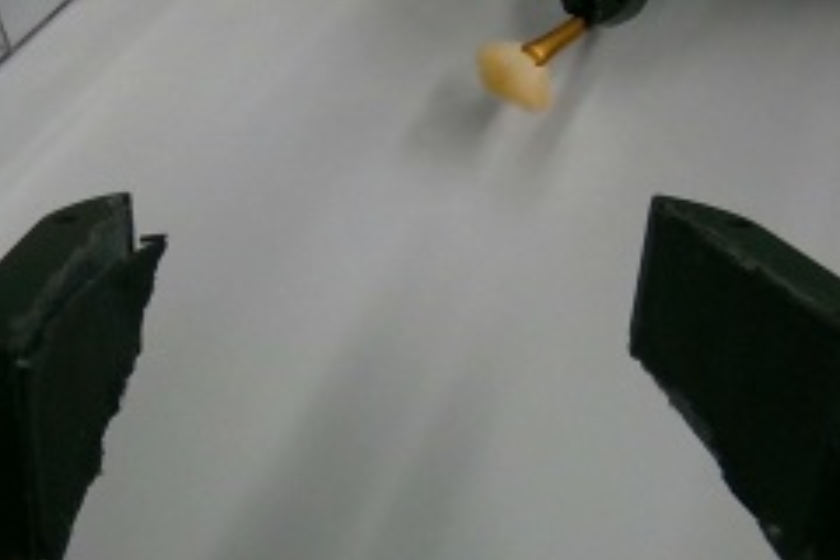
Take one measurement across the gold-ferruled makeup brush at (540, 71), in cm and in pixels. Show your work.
Physical span ≈ 1.9 cm
Opposite edges: (531, 42), (550, 102)
Span in pixels = √((550 - 531)² + (102 - 42)²) = 63 px
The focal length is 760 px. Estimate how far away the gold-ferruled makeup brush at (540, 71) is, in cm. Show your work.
Depth = focal length × physical span / span in pixels = 760 × 1.9 / 63 = 22.9 cm
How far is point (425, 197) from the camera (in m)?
0.241
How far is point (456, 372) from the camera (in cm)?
20.7
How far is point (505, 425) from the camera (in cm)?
19.9
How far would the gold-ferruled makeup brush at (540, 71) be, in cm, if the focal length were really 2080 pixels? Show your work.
Depth = focal length × physical span / span in pixels = 2080 × 1.9 / 63 = 62.7 cm
